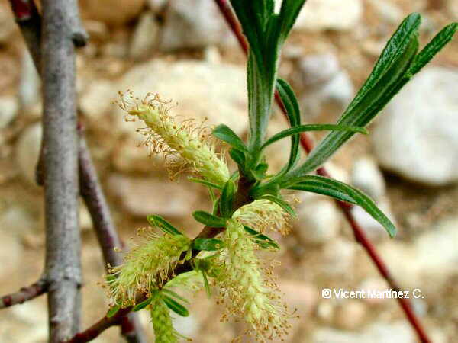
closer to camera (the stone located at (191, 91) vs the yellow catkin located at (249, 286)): the yellow catkin
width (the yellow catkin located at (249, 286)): 11 mm
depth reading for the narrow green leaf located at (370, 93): 134 mm
